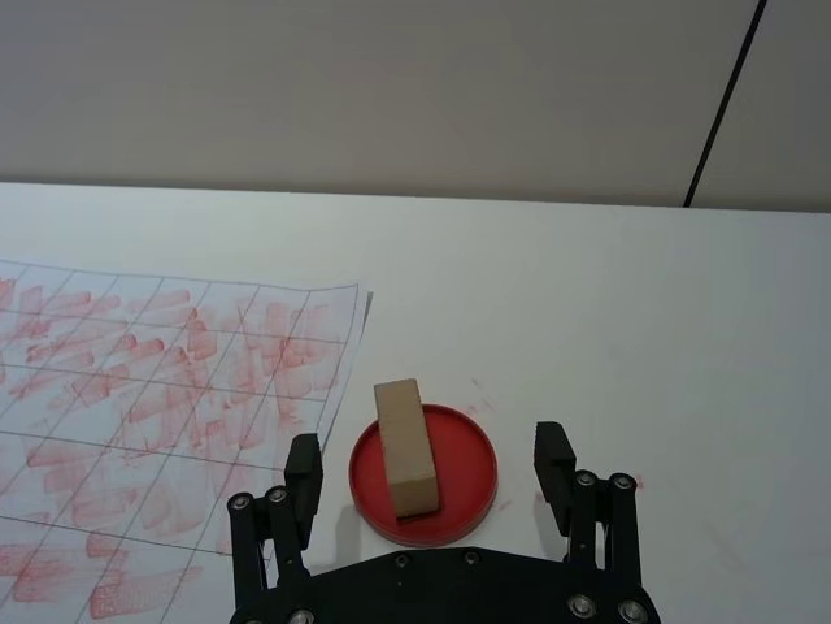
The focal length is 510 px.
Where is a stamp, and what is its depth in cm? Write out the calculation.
Pixel: (405, 447)
Edges: (393, 381), (418, 515)
Apparent size = sqrt((418 - 393)^2 + (515 - 381)^2) = 136 px
True size ≈ 5.6 cm
Depth = focal length * true size / apparent size = 510 * 5.6 / 136 = 21.0 cm
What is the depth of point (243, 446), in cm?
24.4
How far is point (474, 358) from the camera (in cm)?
27.4
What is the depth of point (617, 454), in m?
0.233
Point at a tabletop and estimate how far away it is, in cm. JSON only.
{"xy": [649, 300], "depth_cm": 29.3}
